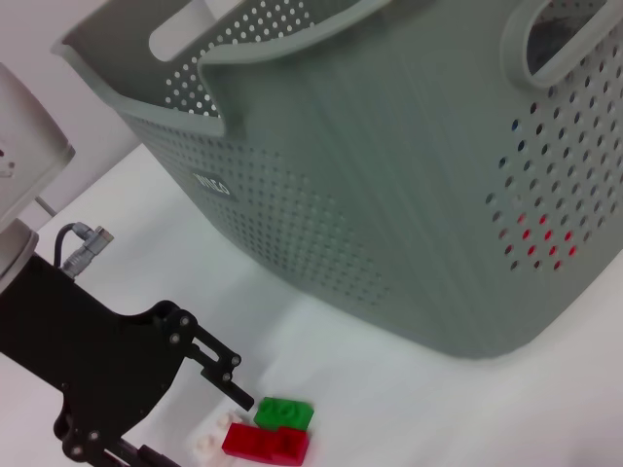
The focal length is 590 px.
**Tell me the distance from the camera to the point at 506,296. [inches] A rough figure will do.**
11

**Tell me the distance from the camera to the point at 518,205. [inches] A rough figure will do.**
10

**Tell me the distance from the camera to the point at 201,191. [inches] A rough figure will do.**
15

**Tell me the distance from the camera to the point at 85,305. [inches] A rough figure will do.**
11

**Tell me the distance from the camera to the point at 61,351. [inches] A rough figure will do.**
11

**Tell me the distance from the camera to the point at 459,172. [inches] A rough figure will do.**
9

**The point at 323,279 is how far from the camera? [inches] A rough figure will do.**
13

